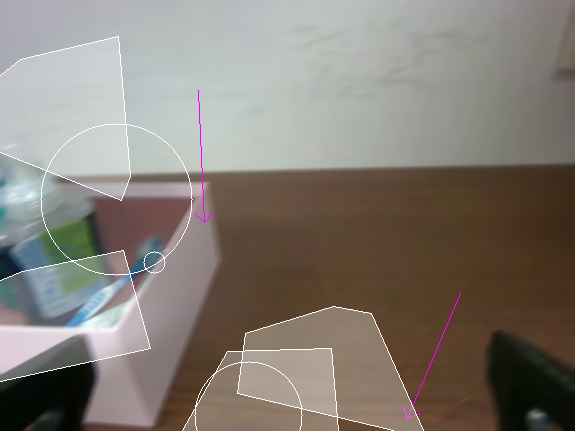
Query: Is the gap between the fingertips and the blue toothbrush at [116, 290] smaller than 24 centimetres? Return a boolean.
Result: False
